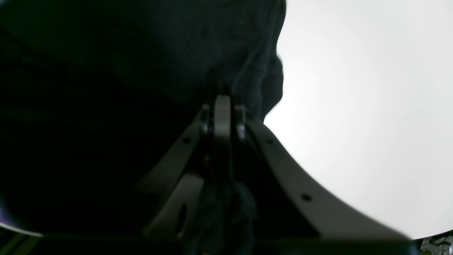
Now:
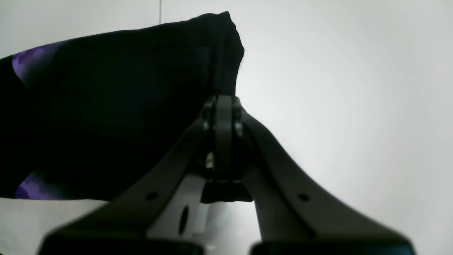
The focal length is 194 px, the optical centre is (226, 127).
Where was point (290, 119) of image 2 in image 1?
[300, 71]
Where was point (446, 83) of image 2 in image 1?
[435, 63]
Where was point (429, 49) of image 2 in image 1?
[431, 27]
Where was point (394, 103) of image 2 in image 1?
[392, 74]
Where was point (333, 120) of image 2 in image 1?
[339, 80]
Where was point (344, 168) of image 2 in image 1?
[338, 130]
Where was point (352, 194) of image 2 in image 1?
[339, 156]
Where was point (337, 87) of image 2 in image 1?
[349, 46]
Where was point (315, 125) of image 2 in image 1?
[322, 82]
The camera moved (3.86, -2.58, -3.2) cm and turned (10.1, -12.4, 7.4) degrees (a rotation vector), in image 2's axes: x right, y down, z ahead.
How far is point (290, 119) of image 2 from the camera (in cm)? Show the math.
In image 1: (300, 71)
Lens distortion: small
With the camera's turn undone = (300, 71) rotated by (-10.1, 12.4, -7.4) degrees = (342, 90)
Shift in x = 342 - 290 = 52 px
Pixels from centre = 342 - 226 = 116 px
Depth = (focal length · move right - pixels from centre · move ahead) / shift = (194 · 3.86 - 116 · (-3.2)) / 52 = (748.84 - (-371.2)) / 52 = 1120.04 / 52 = 21.5 cm
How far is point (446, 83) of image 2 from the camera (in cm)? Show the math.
In image 1: (435, 63)
Lens distortion: too large to triangulate
Estimated depth ≈ 22.0 cm
